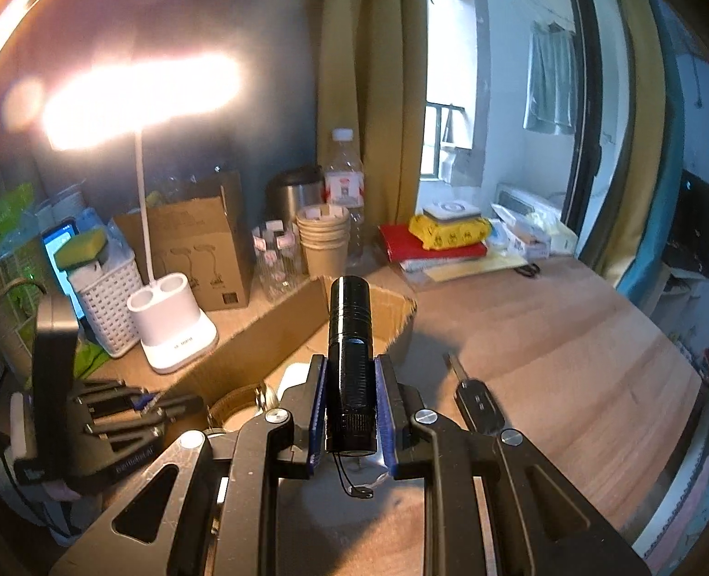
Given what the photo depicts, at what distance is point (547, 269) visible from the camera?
46.2cm

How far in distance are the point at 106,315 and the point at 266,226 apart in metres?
0.261

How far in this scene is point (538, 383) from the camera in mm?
263

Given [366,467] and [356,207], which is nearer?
[366,467]

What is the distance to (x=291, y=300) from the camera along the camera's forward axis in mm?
302

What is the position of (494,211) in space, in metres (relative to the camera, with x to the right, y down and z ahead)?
(0.312, -0.170, 0.559)

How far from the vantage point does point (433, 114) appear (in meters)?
1.950

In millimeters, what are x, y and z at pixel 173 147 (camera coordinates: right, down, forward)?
(-264, -206, 314)

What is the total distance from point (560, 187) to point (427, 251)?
2043 millimetres

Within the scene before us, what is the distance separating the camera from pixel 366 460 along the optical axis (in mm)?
210

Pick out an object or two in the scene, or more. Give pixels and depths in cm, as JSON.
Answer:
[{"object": "black flashlight", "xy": [349, 369], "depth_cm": 11.3}, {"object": "car key", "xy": [473, 396], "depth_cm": 24.3}, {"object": "cardboard box", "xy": [271, 327], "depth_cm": 28.3}, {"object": "desk", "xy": [561, 355], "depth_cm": 29.0}]

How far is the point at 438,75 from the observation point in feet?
5.813

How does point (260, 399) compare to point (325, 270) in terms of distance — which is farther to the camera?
point (325, 270)

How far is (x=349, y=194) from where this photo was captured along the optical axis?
1.360 ft

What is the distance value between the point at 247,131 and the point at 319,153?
120 millimetres

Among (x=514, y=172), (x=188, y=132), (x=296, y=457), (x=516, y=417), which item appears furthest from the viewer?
(x=514, y=172)

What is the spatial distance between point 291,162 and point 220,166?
0.112 m

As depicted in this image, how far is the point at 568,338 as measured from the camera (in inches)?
12.26
